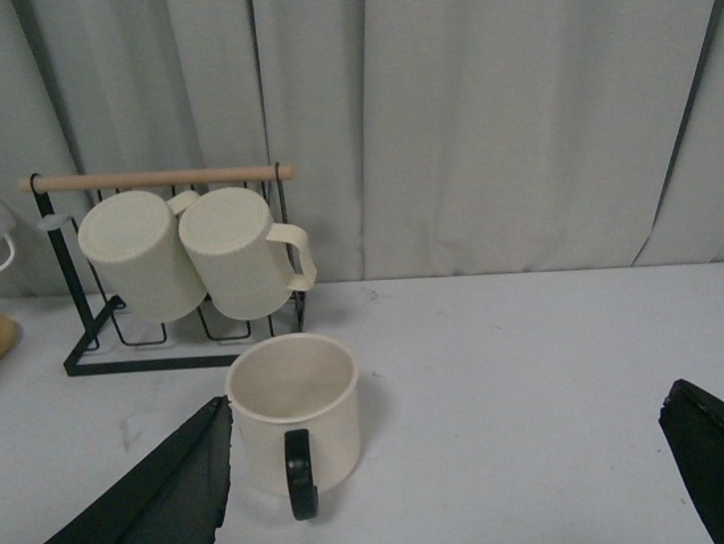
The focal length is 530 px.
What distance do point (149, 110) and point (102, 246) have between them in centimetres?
16.1

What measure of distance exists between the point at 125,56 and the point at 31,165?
0.522ft

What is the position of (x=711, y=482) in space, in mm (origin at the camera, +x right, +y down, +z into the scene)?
(57, 35, 83)

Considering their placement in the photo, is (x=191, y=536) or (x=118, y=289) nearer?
(x=191, y=536)

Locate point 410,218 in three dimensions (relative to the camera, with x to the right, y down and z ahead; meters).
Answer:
(0.054, -0.060, 0.592)

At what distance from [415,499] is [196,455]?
33.4 cm

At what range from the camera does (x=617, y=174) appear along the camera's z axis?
562 millimetres

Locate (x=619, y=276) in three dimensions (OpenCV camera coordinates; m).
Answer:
(0.318, 0.006, 0.637)

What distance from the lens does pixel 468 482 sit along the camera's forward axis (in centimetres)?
39.1

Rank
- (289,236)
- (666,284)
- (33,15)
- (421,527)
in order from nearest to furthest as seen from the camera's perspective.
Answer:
(421,527) → (289,236) → (33,15) → (666,284)

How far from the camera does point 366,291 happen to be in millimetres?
636

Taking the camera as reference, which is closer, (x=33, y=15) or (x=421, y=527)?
(x=421, y=527)

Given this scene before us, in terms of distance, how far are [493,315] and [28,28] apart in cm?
52.9

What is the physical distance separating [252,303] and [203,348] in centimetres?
10.2

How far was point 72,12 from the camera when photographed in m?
0.473

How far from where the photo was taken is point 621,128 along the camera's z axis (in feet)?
1.741

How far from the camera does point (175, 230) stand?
1.452ft

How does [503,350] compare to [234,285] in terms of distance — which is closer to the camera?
[234,285]

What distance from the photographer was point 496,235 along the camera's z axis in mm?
614

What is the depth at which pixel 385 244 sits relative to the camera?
0.617 metres

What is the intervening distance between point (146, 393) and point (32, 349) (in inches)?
6.45

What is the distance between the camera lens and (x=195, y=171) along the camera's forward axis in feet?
1.633

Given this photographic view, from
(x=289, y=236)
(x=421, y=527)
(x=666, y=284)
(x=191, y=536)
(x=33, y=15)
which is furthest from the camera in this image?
(x=666, y=284)
